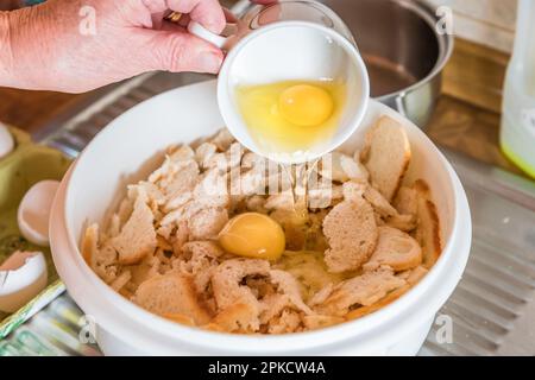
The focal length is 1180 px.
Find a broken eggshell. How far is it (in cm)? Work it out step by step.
Pixel: (37, 211)
Edges: (31, 241), (43, 181)
Size in the image = sqrt((43 - 31)^2 + (241 - 181)^2) = 61 px
Real size: about 4.3 cm
Distance = focal length * real size / size in the image = 1180 * 4.3 / 61 = 83.2 cm
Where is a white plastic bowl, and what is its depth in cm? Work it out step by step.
Pixel: (175, 339)
Edges: (54, 207), (457, 278)
Size in the image = sqrt((457 - 54)^2 + (278 - 207)^2) = 409 px
Real size: about 23.7 cm
Distance = focal length * real size / size in the image = 1180 * 23.7 / 409 = 68.4 cm
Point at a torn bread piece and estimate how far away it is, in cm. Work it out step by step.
Pixel: (360, 291)
Edges: (318, 310), (397, 277)
Size in the image = sqrt((397 - 318)^2 + (310 - 277)^2) = 86 px
Real size: about 5.0 cm
Distance = focal length * real size / size in the image = 1180 * 5.0 / 86 = 68.6 cm
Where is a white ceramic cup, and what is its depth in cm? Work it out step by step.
Pixel: (290, 65)
Edges: (190, 32), (369, 94)
Size in the image = sqrt((369 - 190)^2 + (94 - 32)^2) = 189 px
Real size: about 11.5 cm
Distance = focal length * real size / size in the image = 1180 * 11.5 / 189 = 71.8 cm
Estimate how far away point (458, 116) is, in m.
0.925
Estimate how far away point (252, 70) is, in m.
0.729
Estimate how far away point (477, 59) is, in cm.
94.6
